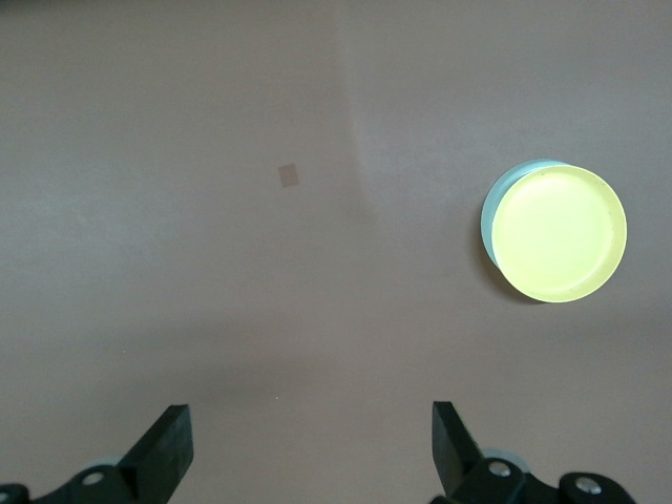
**Question:** How far do you reckon the yellow plate seen at (560, 233) is from the point at (257, 19)?
**Answer:** 51.3 centimeters

**Question:** Under 30 centimeters from the camera, the point at (134, 435)? True or false?
**Answer:** False

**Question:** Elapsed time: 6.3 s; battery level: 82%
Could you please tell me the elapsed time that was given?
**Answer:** 6.3 s

**Question:** please estimate depth for the point at (274, 419)
**Answer:** 58.5 centimeters

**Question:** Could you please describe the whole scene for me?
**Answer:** A plain, greyish-brown surface fills most of the view, with a small square mark on it left of centre. Towards the right sits a round yellow-green item resembling a plate, with a light blue round item partly visible beneath it. Two black gripper fingers reach in from the bottom edge.

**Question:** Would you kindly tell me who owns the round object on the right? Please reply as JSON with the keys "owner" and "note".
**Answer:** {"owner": null, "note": "The photo doesn't show who owns it, so I can't tell."}

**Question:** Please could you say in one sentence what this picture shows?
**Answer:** The picture shows a round yellow-green item on top of a light blue one on a plain surface, with two black gripper fingers at the bottom edge.

**Question:** What's the distance to the yellow plate seen at (560, 233) from the camera position?
**Answer:** 56.5 centimeters

